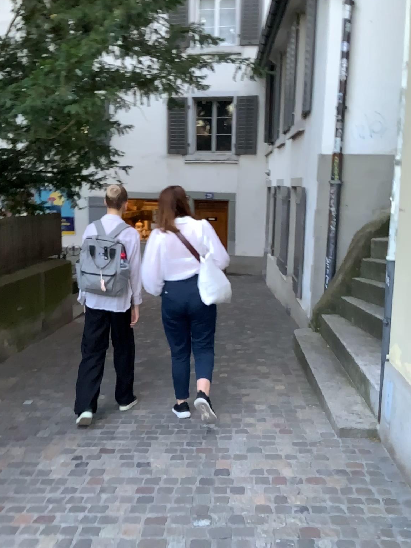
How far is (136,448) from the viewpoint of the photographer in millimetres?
3584

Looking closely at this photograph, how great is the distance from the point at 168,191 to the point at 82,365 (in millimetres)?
1395

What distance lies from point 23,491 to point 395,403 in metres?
2.10

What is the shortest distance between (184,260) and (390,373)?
1.52 m

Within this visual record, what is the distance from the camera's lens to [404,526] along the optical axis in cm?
258

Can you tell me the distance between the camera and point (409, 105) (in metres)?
2.95

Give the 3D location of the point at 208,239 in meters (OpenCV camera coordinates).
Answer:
(0.02, -0.23, 3.89)

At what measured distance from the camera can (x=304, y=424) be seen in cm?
390

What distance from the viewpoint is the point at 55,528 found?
2669 millimetres

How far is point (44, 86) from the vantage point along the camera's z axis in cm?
385

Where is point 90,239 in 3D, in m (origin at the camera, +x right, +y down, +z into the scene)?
(-0.80, -0.24, 3.99)

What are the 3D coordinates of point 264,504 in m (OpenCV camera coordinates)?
(0.29, 1.15, 2.82)

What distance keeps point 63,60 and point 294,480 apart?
3.02m

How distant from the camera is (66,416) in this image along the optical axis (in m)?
4.23

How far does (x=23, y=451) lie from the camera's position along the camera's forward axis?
360cm

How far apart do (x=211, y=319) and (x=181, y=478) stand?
1217 mm

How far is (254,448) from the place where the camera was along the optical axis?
3525 mm

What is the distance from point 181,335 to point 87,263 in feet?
2.72
